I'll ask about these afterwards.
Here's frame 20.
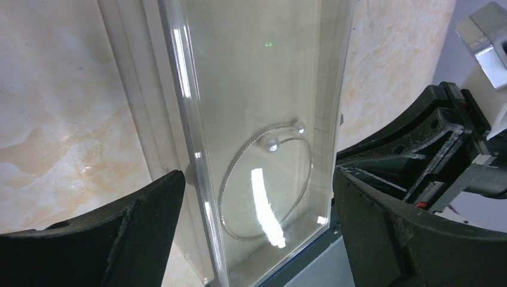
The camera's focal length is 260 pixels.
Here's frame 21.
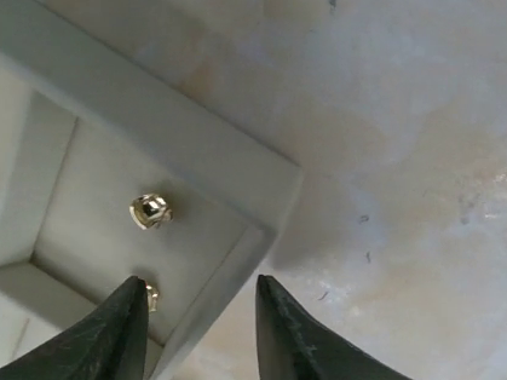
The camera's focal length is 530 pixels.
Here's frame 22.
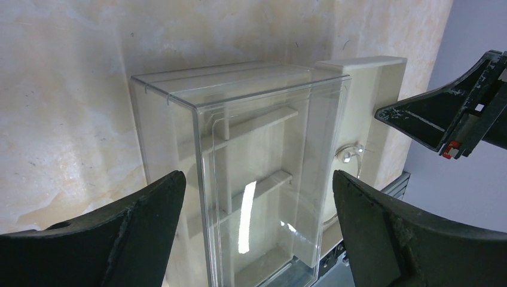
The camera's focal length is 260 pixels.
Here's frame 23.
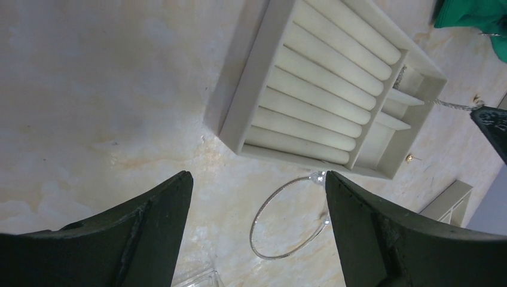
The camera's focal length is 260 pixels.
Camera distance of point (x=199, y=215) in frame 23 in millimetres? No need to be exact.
218 mm.
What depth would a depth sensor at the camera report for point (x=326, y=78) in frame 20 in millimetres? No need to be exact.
208 mm.
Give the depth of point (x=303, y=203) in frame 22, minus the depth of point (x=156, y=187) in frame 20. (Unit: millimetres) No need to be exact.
165 mm.
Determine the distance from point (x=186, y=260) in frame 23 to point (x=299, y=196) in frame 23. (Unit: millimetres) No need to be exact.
128 mm.
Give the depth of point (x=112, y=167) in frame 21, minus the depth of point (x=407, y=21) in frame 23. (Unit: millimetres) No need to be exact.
-102 mm.
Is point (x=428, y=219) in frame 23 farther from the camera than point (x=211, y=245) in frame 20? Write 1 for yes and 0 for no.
0
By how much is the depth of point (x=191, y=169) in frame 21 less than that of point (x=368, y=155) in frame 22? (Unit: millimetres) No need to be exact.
236 mm.
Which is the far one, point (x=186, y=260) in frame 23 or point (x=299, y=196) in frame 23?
Point (x=299, y=196) in frame 23.
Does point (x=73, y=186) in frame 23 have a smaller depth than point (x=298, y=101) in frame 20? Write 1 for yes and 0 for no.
1
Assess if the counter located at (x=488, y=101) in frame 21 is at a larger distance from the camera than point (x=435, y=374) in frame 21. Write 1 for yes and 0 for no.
0
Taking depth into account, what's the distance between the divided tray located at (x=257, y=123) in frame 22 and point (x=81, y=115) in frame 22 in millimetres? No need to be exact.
132 mm.
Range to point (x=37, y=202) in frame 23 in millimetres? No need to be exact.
152 mm.
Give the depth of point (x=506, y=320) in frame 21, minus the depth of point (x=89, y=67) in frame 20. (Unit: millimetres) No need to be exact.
-34 mm.
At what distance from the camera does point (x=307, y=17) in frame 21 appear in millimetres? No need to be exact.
119 mm.
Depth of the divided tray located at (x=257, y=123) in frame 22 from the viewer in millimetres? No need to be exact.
225 mm.
